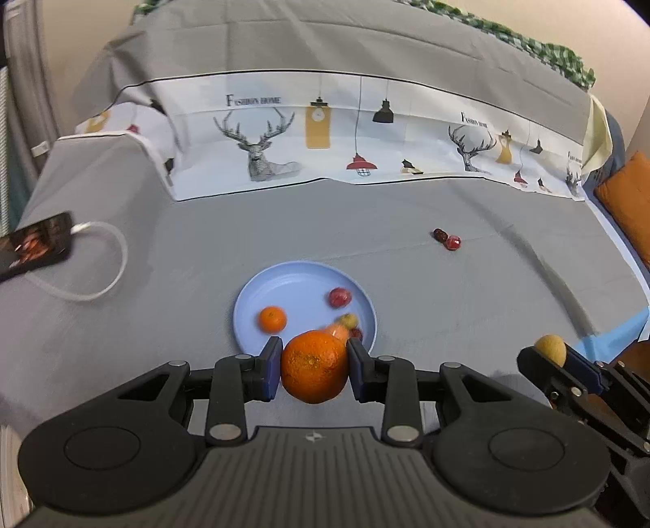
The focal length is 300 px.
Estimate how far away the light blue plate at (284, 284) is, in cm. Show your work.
True span ≈ 19.7 cm
Edge pixels: (233, 310), (371, 302)
Span in the image = √((371 − 233)² + (310 − 302)²) = 138 px
Depth = focal length × true span ÷ span in the image = 300 × 19.7 ÷ 138 = 42.8 cm
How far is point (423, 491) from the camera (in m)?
0.04
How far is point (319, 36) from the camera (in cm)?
52.9
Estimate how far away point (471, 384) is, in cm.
8.2
